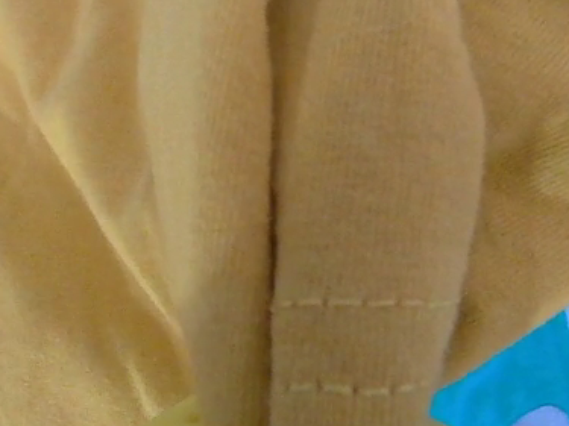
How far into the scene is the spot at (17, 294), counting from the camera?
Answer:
Roughly 5.1 inches.
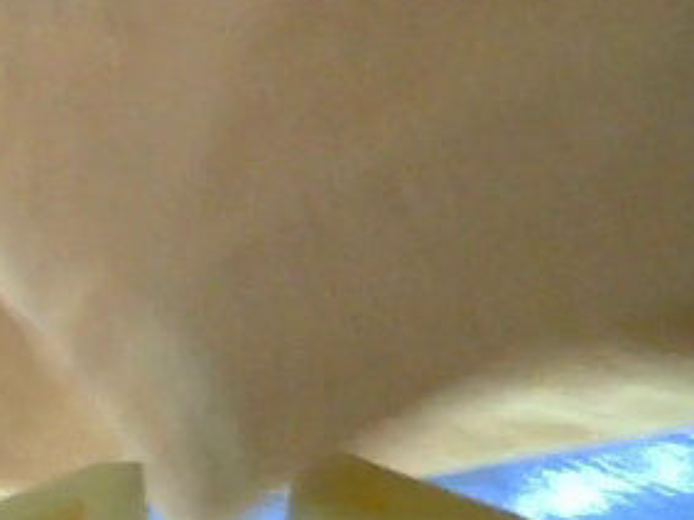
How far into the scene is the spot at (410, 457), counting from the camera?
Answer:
Roughly 6.2 inches.
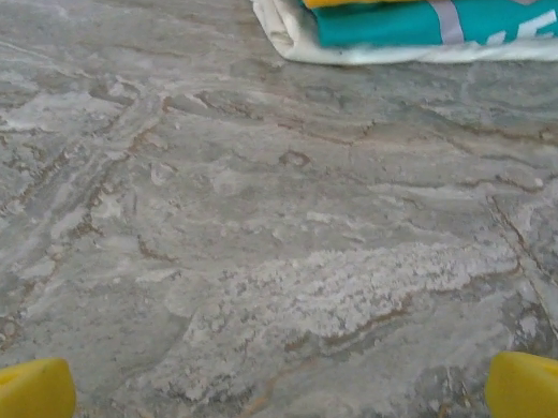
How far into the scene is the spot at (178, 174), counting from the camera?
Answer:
Roughly 7.5 inches.
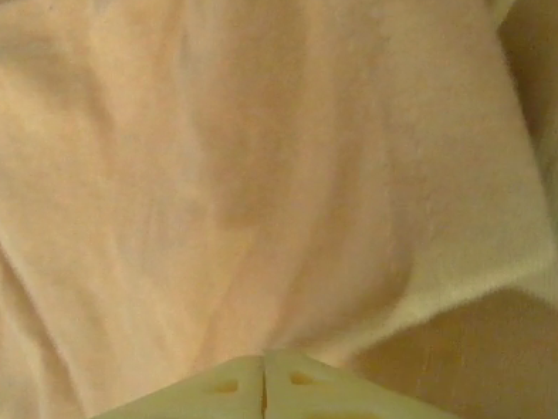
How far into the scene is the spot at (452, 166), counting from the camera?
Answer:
Roughly 3.5 inches.
